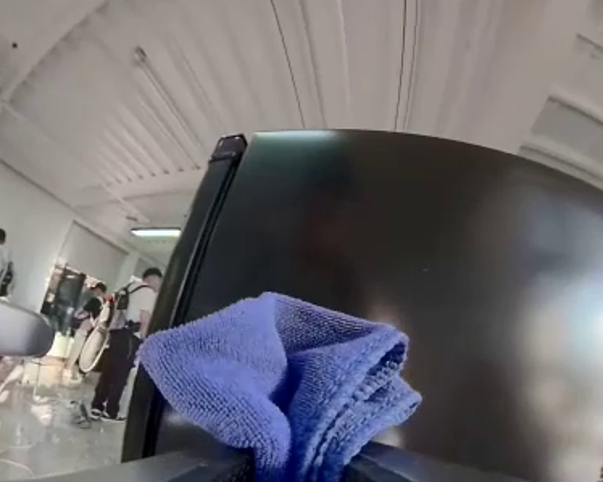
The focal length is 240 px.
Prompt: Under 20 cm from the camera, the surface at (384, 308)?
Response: yes

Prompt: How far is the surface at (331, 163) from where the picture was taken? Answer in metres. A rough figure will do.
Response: Looks like 0.17 m.

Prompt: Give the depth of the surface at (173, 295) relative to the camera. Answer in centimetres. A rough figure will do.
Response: Looks like 14 cm.

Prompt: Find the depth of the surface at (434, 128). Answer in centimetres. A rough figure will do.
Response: Its depth is about 188 cm.

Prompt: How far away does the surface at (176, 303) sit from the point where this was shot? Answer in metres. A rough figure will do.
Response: I'd estimate 0.14 m.

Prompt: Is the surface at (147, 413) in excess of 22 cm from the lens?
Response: no

